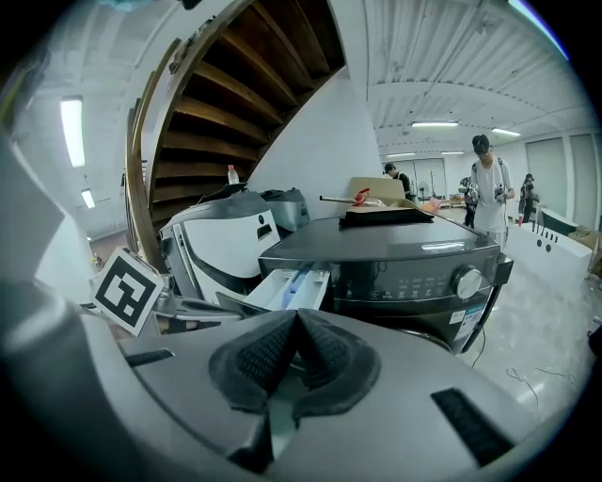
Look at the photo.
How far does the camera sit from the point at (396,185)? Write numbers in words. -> One hundred thirty-one centimetres
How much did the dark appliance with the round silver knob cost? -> I can't tell its price from the photo.
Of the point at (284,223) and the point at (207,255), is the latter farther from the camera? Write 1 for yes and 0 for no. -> 0
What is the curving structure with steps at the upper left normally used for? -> It is normally used for walking up or down between floors.
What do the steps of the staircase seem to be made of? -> They seem to be made of wood.
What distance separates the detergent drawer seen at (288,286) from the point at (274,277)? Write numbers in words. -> Seven centimetres
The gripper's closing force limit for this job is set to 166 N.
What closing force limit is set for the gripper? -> The closing force limit is set to 166 N.
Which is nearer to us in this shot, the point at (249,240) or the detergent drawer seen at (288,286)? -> The detergent drawer seen at (288,286)
